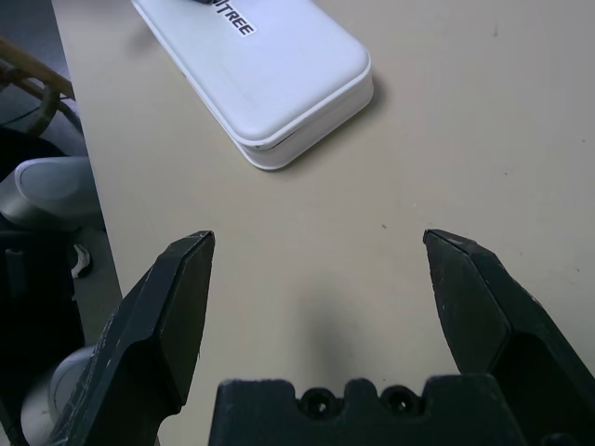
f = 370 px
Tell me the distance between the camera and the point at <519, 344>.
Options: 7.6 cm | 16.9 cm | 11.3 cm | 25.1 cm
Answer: 7.6 cm
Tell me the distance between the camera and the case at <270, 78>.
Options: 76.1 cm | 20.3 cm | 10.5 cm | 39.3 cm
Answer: 20.3 cm
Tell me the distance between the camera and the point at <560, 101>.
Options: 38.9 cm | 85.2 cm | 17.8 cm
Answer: 17.8 cm
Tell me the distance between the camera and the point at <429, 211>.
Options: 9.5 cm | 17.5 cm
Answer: 17.5 cm
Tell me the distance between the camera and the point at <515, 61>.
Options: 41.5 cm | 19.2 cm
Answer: 19.2 cm
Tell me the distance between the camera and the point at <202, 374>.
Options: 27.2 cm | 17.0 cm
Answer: 17.0 cm
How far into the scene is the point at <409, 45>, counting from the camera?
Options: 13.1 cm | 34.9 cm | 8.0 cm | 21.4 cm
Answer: 21.4 cm
